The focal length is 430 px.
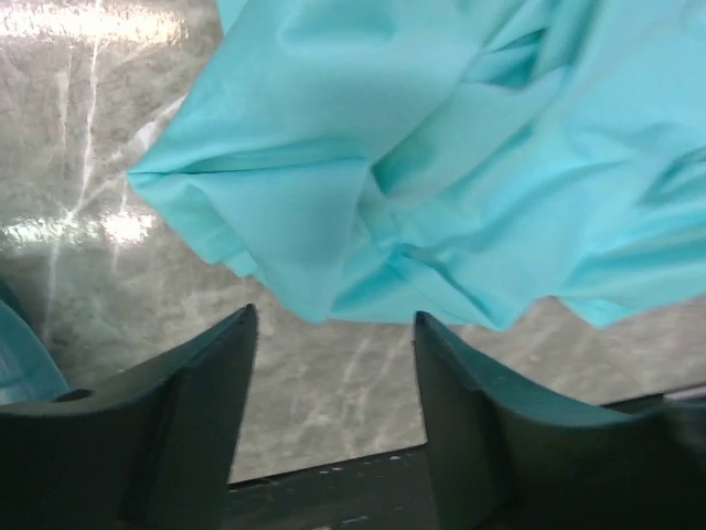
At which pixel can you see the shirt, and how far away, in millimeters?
(419,133), 228 millimeters

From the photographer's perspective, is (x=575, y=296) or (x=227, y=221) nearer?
(x=227, y=221)

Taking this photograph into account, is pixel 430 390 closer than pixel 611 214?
Yes

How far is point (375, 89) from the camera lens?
19.6 cm

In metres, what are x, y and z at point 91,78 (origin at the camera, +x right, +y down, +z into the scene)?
(-0.129, -0.094, 0.212)

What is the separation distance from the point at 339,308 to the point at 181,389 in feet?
0.660

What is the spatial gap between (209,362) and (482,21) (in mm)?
236

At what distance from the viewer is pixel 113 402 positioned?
69 millimetres

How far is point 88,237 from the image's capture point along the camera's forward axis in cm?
24.0

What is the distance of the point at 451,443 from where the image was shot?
0.093 meters

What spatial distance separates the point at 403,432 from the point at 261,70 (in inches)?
11.84

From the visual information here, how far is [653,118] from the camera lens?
316 mm

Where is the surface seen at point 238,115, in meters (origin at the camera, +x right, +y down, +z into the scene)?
(-0.054, -0.073, 0.206)

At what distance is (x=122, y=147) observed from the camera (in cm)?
22.8

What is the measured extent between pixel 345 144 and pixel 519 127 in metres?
0.100

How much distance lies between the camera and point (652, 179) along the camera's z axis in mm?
319

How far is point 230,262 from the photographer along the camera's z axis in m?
0.257
